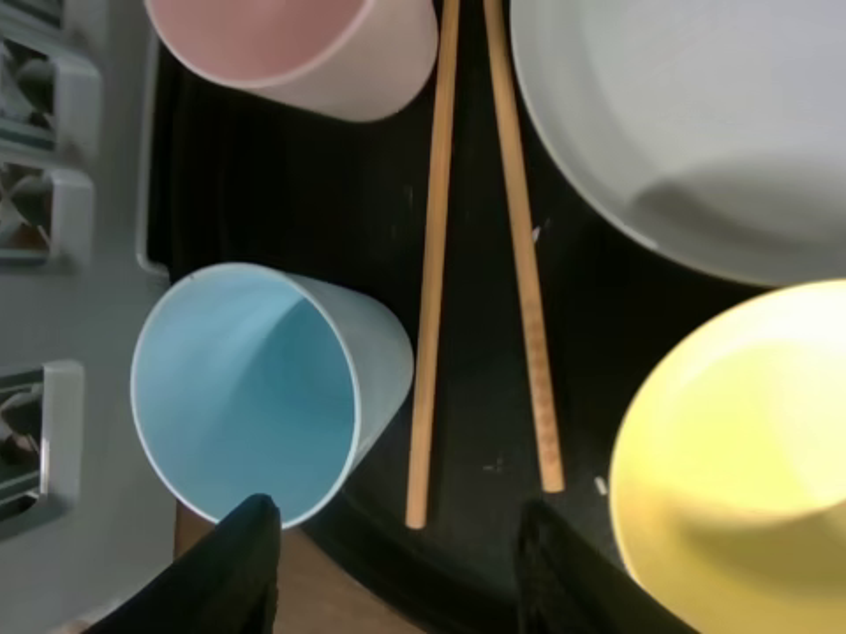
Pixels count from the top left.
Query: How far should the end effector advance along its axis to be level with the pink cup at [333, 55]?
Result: 9.2 centimetres
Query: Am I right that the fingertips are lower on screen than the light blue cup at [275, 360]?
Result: Yep
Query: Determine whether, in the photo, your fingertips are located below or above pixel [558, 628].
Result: Above
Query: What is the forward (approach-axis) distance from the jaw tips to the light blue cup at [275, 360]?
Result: 12.0 centimetres
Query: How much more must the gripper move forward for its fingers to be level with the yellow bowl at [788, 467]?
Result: 7.9 centimetres
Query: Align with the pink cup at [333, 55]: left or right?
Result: Left
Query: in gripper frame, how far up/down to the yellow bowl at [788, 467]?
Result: Down: 5.3 centimetres
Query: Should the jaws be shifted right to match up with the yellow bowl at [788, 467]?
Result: Yep
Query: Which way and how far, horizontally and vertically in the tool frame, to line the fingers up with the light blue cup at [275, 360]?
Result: Left: 4.6 centimetres / down: 3.5 centimetres
